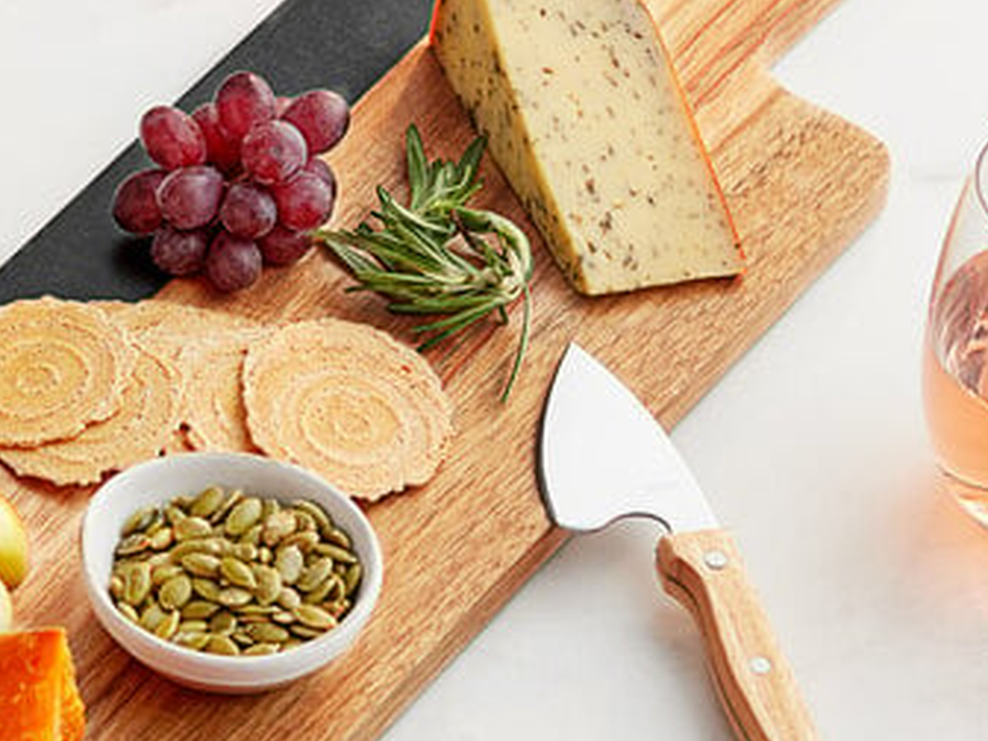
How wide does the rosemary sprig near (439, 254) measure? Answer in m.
about 0.04 m
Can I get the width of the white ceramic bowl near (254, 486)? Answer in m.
about 0.08 m
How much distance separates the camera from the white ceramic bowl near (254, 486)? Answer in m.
about 1.25 m
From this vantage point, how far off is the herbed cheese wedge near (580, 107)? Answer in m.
about 1.38 m
